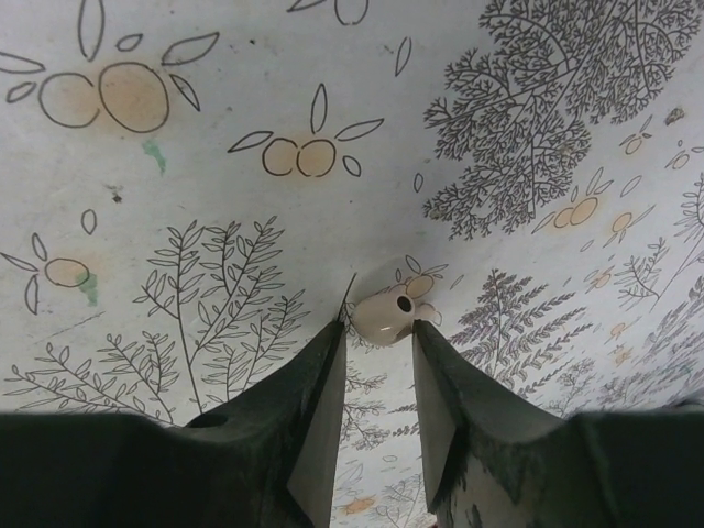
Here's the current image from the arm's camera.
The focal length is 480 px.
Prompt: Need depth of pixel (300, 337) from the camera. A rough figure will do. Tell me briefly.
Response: Roughly 15 cm.

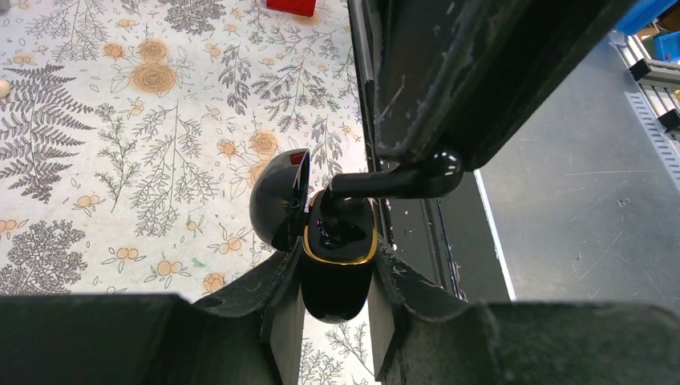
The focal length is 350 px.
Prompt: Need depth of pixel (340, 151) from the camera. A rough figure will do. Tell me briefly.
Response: Roughly 39 cm.

